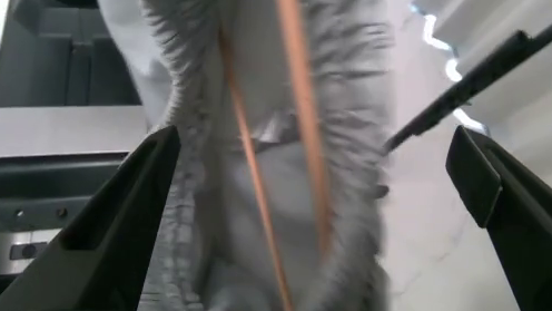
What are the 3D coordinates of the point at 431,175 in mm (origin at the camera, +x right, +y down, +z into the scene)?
(567, 73, 1285)

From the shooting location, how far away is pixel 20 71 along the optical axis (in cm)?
35.0

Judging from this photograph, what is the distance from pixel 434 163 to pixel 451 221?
0.713 feet

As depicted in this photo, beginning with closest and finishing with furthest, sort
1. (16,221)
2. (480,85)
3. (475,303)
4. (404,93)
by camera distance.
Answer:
(16,221), (480,85), (475,303), (404,93)

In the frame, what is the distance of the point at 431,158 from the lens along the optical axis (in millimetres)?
1313

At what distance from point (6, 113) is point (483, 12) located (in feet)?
5.163

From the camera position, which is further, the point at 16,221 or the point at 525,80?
the point at 525,80

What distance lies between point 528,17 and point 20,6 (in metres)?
1.418

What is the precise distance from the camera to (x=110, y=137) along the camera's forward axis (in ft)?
1.111

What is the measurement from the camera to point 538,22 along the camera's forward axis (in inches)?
44.80

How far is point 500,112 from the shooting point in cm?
132.7

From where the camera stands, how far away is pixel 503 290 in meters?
1.168

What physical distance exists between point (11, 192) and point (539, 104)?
1.446 m

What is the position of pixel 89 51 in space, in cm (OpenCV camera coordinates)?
(-19.3, -10.7, 37.1)

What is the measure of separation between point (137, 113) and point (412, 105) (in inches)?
49.23

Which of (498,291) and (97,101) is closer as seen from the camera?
(97,101)

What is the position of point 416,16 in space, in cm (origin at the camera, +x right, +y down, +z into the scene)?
(65.1, -64.4, 160.7)

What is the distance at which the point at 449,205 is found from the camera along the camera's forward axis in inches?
49.24

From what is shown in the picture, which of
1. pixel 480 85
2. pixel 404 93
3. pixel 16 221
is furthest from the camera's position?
pixel 404 93

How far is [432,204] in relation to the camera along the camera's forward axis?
1238 millimetres

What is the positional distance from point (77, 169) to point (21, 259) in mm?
83

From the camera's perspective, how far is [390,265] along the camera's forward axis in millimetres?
1113
